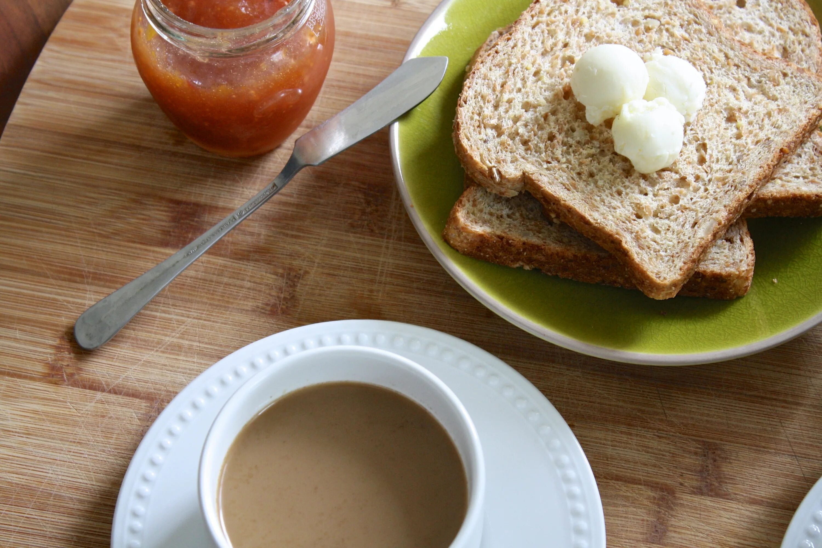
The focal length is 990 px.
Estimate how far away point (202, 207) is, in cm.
36.9
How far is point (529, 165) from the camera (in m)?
0.35
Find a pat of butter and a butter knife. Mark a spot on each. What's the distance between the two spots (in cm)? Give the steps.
Pat of butter: pixel (607, 80), depth ≈ 33.6 cm
Butter knife: pixel (304, 155), depth ≈ 36.5 cm
Offset in the image plane ≈ 10.9 cm
Depth offset = 36.5 - 33.6 = 2.9 cm
Distance = √(offset in the image plane² + depth offset²) = √(10.9² + 2.9²) = 11.3 cm
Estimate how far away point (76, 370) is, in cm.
34.0
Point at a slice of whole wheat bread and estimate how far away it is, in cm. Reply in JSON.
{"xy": [575, 251], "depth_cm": 33.8}
